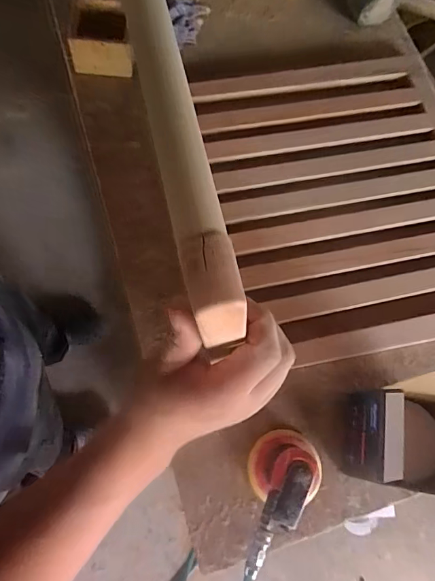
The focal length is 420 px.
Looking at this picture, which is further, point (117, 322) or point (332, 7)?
point (117, 322)

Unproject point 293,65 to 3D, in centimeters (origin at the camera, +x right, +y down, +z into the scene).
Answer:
(15.6, -46.8, 87.5)

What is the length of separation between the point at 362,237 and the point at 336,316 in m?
0.168

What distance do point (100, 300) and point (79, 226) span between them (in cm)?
31.0

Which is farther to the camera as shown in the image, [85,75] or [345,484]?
[85,75]

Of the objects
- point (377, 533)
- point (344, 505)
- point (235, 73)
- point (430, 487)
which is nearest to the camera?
point (430, 487)

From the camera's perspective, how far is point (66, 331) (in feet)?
4.136

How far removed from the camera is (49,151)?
147.4 cm

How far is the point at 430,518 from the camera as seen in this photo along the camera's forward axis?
1350 mm

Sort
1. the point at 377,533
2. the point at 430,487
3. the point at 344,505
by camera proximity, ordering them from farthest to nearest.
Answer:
the point at 377,533, the point at 344,505, the point at 430,487

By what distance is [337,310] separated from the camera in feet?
2.465

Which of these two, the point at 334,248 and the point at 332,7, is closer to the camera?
the point at 334,248

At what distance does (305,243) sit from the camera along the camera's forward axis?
2.580 feet

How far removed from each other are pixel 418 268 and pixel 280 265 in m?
0.259

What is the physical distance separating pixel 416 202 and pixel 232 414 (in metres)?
0.705

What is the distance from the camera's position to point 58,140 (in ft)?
4.822

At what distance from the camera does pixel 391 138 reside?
2.858 feet

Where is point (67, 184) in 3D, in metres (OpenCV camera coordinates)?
(-0.555, -0.392, 1.522)

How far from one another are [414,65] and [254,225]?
0.518m

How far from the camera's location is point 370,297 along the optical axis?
76.6 centimetres

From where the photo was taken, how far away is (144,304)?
736mm

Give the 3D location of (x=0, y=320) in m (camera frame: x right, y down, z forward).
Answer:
(-0.235, 0.031, 0.444)

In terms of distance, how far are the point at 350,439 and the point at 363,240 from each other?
35.6 cm
